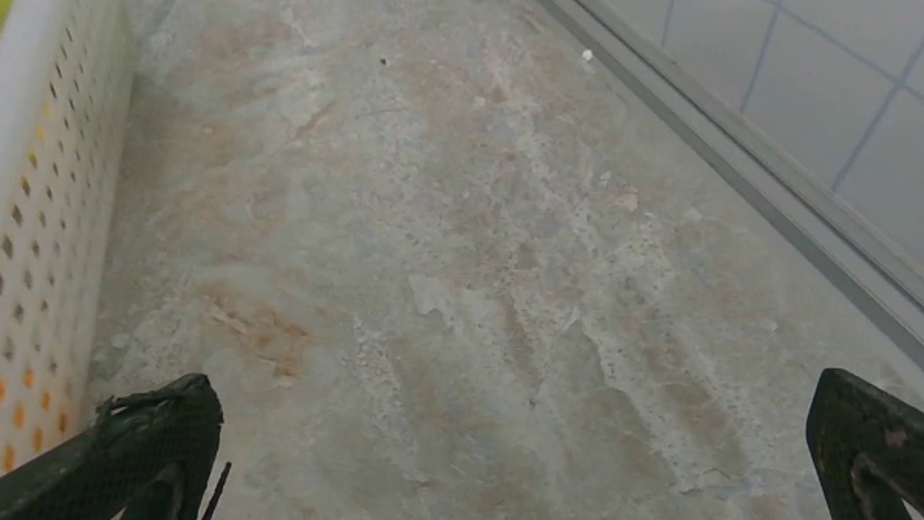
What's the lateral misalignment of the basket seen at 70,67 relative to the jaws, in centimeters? 15.0 centimeters to the left.
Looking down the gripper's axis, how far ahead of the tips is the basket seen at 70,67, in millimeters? 128 millimeters.
